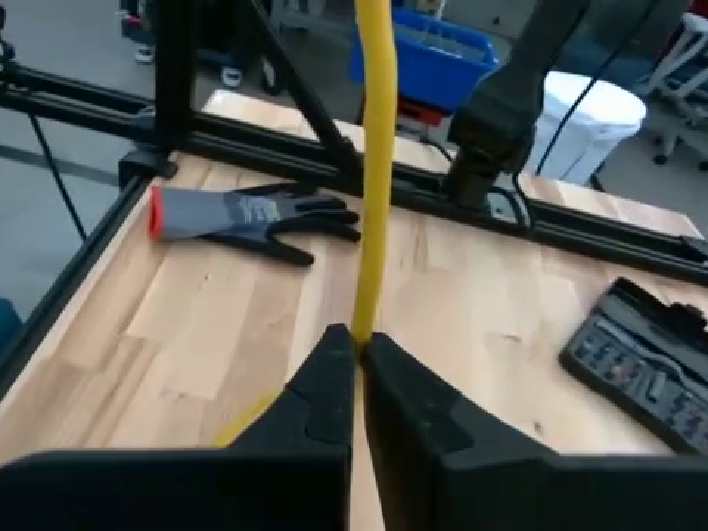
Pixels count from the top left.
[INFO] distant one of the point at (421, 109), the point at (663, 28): The point at (663, 28)
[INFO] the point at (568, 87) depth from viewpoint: 1.63 m
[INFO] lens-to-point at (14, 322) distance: 0.47 m
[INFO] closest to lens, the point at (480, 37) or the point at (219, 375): The point at (219, 375)
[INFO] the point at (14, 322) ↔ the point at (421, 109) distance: 1.80 m
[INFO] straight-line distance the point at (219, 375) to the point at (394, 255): 0.24 m
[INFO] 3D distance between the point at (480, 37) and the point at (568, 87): 0.55 m
